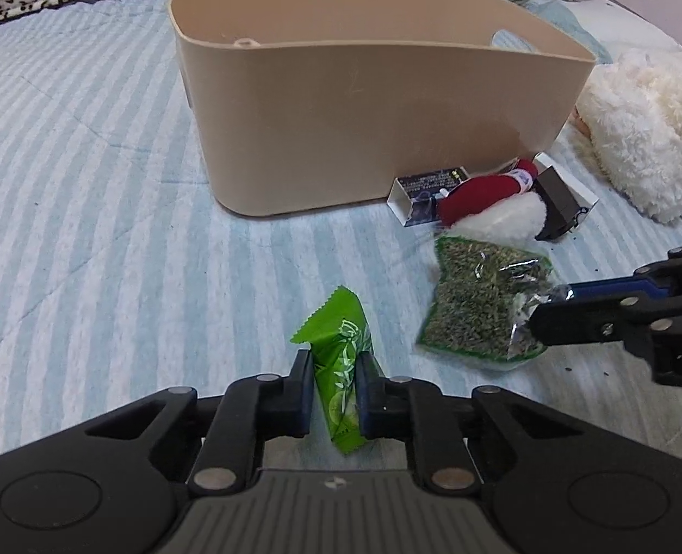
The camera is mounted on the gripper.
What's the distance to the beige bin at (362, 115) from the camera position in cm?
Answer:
19.5cm
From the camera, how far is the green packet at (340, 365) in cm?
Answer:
14.3cm
